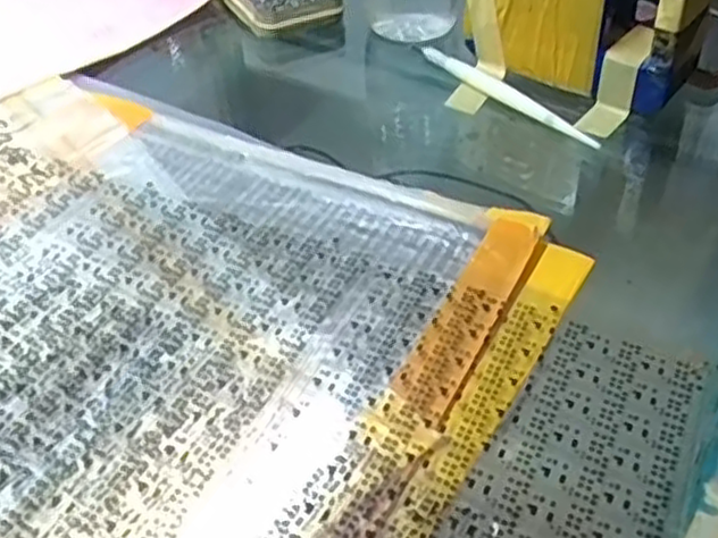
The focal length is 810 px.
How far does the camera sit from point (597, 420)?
288mm

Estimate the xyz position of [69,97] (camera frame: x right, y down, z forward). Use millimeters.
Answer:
(-159, -96, 458)

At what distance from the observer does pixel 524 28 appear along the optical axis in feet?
1.48

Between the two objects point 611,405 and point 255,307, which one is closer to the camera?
point 611,405

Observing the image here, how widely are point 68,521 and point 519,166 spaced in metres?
0.34

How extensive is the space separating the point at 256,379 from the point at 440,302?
0.08 m

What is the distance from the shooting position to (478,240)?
1.164 feet

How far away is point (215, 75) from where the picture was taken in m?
0.87

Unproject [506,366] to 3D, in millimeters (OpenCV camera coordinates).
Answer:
(56, 37, 305)

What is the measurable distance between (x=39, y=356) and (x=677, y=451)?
0.24 metres

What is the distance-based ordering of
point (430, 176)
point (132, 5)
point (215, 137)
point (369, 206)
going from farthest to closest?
point (430, 176), point (132, 5), point (215, 137), point (369, 206)

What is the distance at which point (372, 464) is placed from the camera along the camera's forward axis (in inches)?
10.89

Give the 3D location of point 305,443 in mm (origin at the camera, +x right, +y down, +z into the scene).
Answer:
(-18, 59, 285)

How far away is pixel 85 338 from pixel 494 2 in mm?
287

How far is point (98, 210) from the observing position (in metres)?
0.38

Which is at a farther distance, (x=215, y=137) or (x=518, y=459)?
(x=215, y=137)

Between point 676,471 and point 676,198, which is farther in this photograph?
point 676,198

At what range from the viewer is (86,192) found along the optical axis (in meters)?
0.39

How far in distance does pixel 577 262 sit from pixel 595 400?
0.07 metres

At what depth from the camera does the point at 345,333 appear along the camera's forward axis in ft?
1.05

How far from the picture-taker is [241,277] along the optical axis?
0.35m

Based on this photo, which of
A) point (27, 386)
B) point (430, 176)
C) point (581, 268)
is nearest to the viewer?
point (27, 386)

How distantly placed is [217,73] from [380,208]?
549 mm
